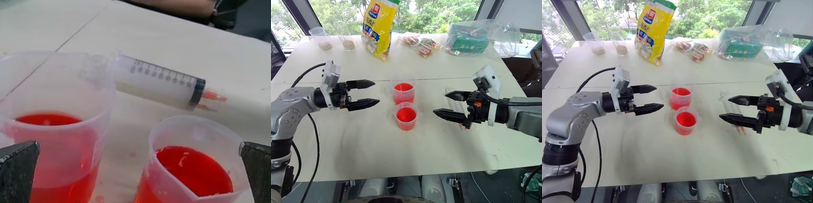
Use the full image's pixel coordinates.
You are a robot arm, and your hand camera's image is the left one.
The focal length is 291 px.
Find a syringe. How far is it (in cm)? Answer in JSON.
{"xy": [160, 81], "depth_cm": 38.5}
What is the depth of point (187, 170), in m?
0.23
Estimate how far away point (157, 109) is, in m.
0.38
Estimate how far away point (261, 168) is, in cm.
8.8
